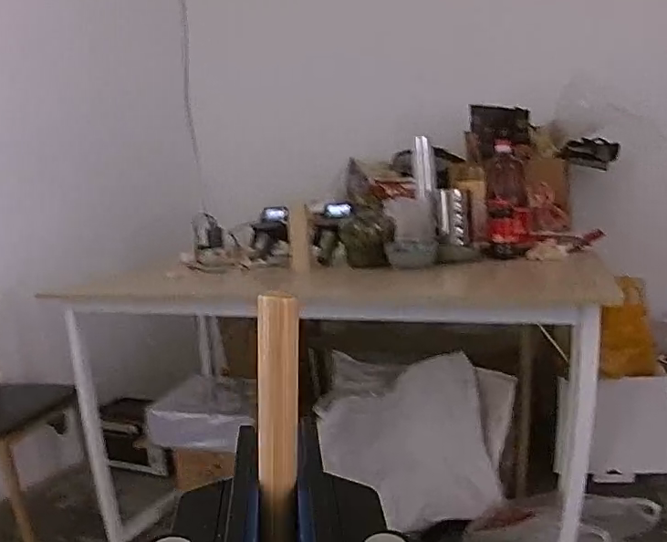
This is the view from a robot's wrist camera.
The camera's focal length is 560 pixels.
Operator: between the point at [644, 120] and the point at [206, 153] which is further from camera
Robot: It's the point at [206, 153].
Operator: between the point at [451, 42] and the point at [286, 180] which is further from camera
Robot: It's the point at [286, 180].
Operator: between the point at [387, 384] and the point at [197, 181] which is further from camera
Robot: It's the point at [197, 181].
